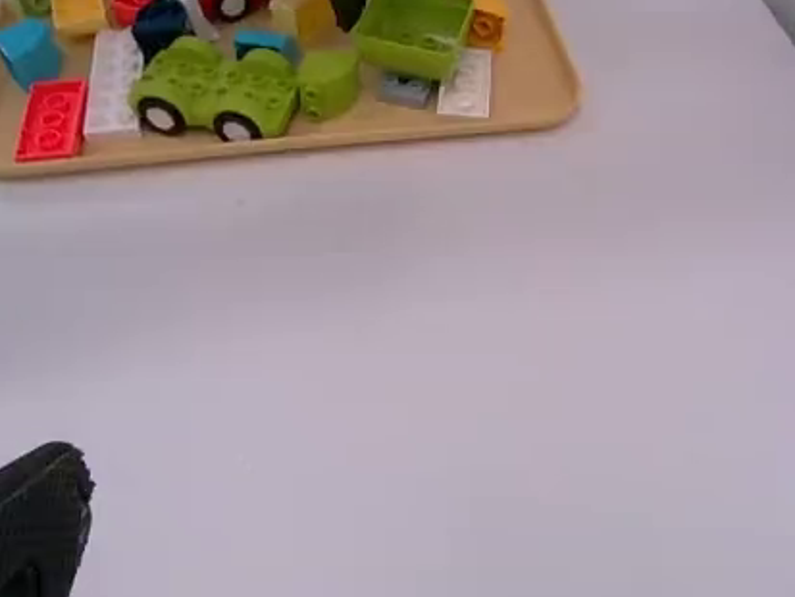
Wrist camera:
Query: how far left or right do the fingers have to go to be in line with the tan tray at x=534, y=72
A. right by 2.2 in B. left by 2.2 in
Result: A
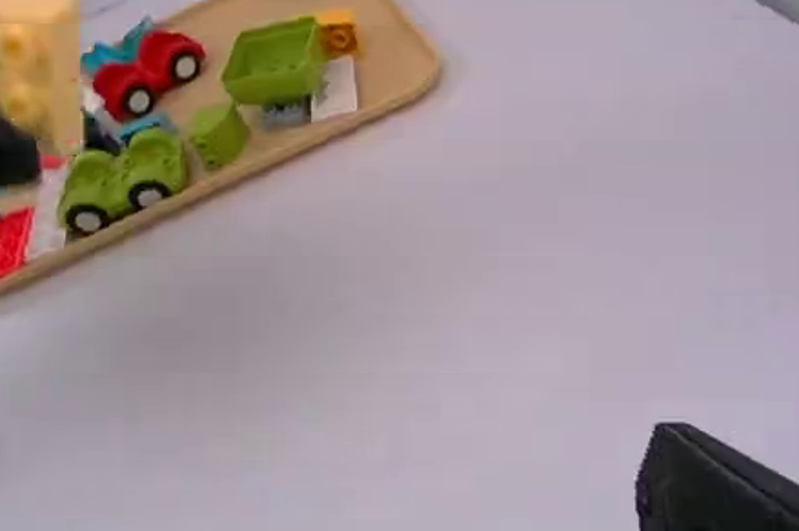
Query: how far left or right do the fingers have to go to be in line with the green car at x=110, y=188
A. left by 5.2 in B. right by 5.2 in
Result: A
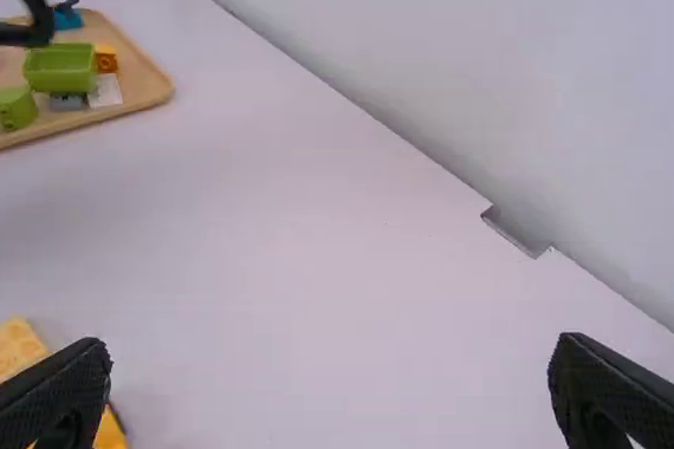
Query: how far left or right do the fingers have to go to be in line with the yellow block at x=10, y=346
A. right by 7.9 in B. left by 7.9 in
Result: B
